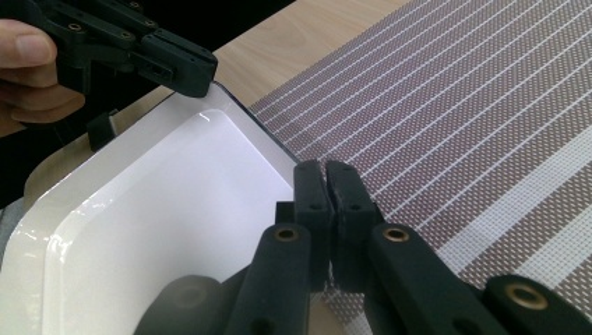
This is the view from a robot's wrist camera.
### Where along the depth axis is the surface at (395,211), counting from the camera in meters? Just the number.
0.143

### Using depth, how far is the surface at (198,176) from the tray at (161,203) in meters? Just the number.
0.029

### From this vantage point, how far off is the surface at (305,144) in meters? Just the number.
0.184

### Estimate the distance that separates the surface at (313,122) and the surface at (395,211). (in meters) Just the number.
0.079

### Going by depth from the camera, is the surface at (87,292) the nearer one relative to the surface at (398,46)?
Yes.

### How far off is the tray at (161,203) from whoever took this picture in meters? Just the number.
0.188

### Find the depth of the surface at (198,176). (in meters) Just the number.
0.189

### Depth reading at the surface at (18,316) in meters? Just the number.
0.163

